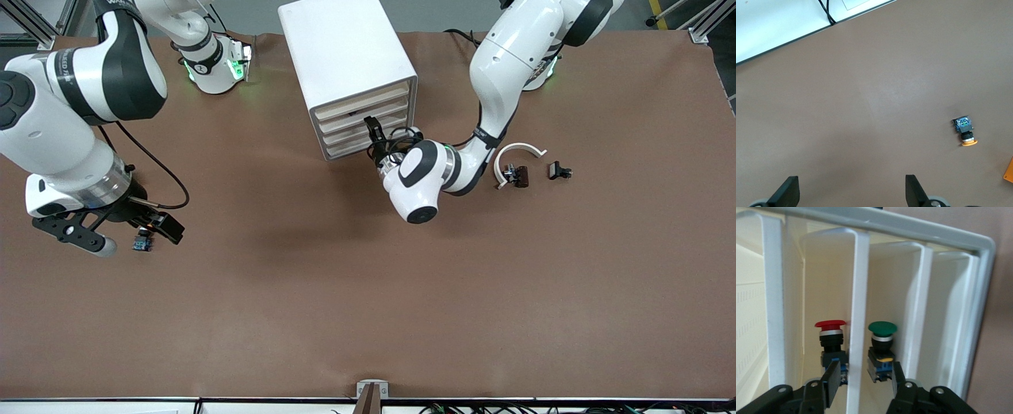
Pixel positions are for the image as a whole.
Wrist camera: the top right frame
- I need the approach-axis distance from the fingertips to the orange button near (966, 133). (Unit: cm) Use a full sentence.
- The remaining forward travel before the fingers are even with the orange button near (966, 133) is 31.5 centimetres.
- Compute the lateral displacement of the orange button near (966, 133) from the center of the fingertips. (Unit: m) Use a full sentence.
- Centering the tool tip on the orange button near (966, 133) calls for a sideways translation of 0.288 metres right.
